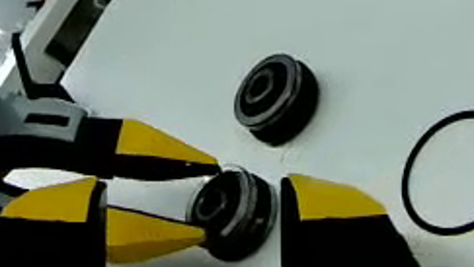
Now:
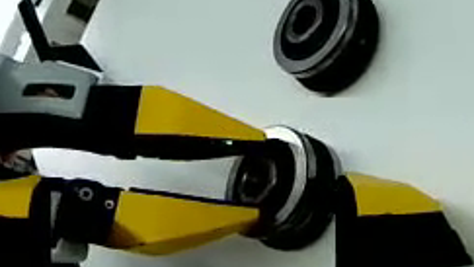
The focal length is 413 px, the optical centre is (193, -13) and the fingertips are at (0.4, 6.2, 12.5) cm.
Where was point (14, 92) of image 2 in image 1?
[18, 119]
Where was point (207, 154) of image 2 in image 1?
[172, 176]
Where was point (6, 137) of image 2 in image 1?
[13, 154]
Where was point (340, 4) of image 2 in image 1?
[287, 76]
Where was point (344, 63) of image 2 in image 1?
[286, 121]
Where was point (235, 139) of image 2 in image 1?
[193, 162]
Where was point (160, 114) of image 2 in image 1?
[137, 140]
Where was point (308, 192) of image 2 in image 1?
[249, 214]
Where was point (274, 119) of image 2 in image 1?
[228, 160]
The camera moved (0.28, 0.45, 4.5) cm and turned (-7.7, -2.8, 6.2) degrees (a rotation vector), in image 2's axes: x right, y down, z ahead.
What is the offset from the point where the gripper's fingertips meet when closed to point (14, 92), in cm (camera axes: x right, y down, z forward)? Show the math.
Same point in image 1: (18, 119)
Lens distortion: large, but it has little effect on this depth
Corrected for the turn = (18, 119) rotated by (7.7, 2.8, -6.2) degrees = (58, 74)
Shift in x = 58 - 14 = 44 px
Pixels from centre = 58 - 193 = -135 px
Depth = (focal length * move right - pixels from centre * move ahead) / shift = (413 * 0.28 - (-135) * 4.5) / 44 = (115.64 - (-607.5)) / 44 = 723.14 / 44 = 16.4 cm
Right of the camera ~ -7.8 cm
Down from the camera ~ 4.6 cm
From the fingertips = (right, down, depth) - fingertips = (-7.8, 4.6, 16.4) - (0.4, 6.2, 12.5) = (-8.2, -1.6, 3.9) cm
Between the fingers? no
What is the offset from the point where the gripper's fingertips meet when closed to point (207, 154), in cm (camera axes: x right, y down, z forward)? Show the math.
Same point in image 1: (172, 176)
Lens distortion: too large to triangulate
Estimated depth ~ 14.0 cm
Right of the camera ~ 0.5 cm
Down from the camera ~ 6.0 cm
From the fingertips = (right, down, depth) - fingertips = (0.5, 6.0, 14.0) - (0.4, 6.2, 12.5) = (0.1, -0.2, 1.5) cm
Between the fingers? maybe
